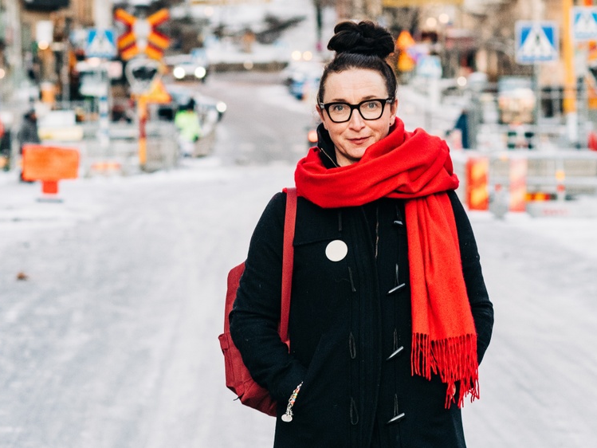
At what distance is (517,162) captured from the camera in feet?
64.0

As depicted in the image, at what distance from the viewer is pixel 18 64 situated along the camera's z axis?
5785 centimetres

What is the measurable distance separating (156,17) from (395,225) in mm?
24756

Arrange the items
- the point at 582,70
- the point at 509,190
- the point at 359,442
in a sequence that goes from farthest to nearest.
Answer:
the point at 582,70 → the point at 509,190 → the point at 359,442

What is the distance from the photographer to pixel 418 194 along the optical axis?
3.02 meters

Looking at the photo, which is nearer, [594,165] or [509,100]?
[594,165]

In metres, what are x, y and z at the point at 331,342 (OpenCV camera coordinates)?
(0.08, 0.28, 3.03)

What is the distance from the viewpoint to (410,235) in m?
3.02

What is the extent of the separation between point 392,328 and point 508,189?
17.1m

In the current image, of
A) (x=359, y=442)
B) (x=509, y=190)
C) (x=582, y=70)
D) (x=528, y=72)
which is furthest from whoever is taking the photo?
(x=528, y=72)

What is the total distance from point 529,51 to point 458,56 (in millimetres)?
53879

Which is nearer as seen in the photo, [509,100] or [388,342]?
[388,342]

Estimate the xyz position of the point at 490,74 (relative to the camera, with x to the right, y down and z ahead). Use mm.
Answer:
(10466, -8144, 69871)

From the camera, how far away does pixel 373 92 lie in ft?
10.2

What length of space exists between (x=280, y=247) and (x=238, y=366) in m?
0.33

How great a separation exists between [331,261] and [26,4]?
60.3 metres

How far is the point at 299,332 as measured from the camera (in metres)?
3.13

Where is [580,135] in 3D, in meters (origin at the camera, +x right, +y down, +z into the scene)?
(5.61, -1.77, 25.44)

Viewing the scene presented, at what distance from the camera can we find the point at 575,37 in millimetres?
21989

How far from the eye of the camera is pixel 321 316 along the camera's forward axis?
10.1 feet

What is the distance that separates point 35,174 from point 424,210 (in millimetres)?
19506

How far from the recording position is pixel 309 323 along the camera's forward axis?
3.10 meters

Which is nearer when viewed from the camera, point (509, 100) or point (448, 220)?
point (448, 220)
